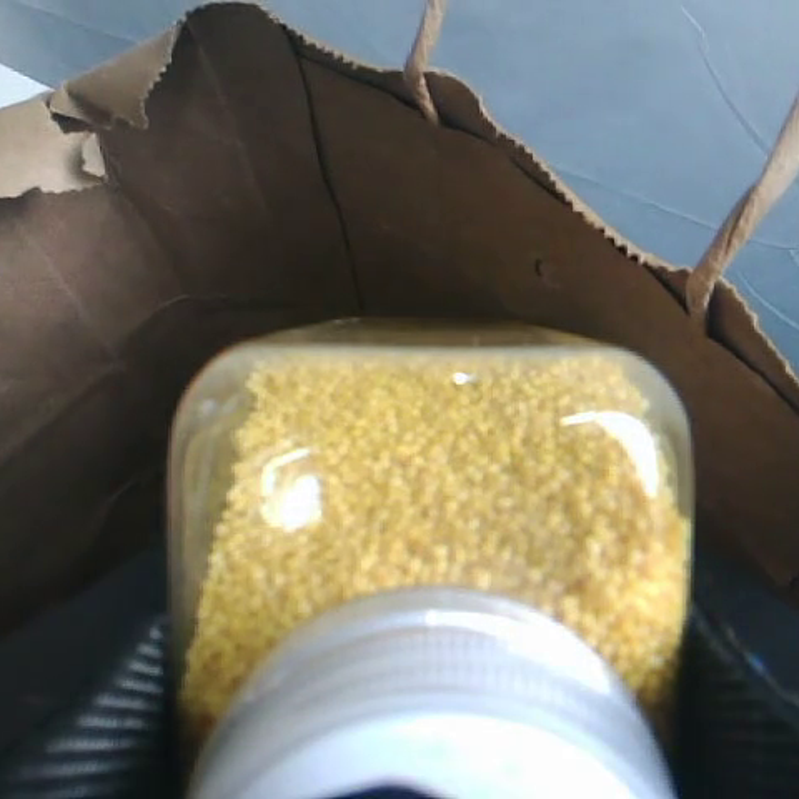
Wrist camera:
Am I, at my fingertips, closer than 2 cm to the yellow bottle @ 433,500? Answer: nope
